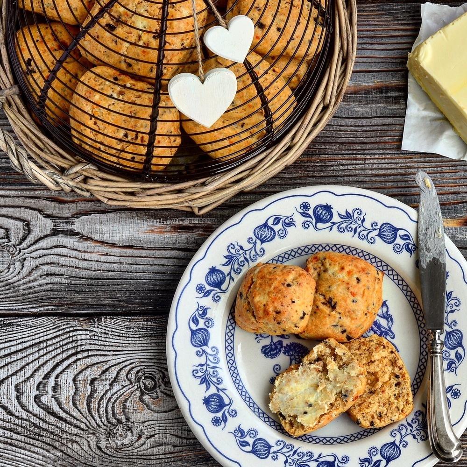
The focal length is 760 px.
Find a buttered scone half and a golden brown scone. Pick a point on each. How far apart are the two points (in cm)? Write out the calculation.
Buttered scone half: at (317, 388), depth ≈ 52.1 cm
Golden brown scone: at (243, 110), depth ≈ 50.0 cm
Offset in the image plane ≈ 19.6 cm
Depth offset = 52.1 - 50.0 = 2.1 cm
Straight-line distance = √(offset in the image plane² + depth offset²) = √(19.6² + 2.1²) = 19.7 cm
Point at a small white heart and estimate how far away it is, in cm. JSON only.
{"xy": [203, 94], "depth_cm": 44.6}
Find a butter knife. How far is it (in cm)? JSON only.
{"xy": [434, 318], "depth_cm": 53.4}
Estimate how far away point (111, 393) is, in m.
0.566
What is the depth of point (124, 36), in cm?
47.5
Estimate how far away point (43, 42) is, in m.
0.505
